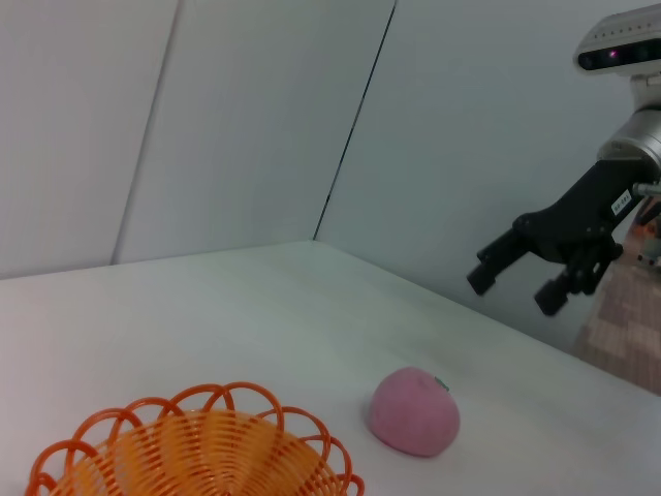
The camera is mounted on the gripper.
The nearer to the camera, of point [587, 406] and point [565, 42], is point [587, 406].
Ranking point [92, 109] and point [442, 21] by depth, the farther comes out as point [442, 21].
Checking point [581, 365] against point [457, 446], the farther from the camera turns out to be point [581, 365].
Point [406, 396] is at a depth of 42 centimeters.
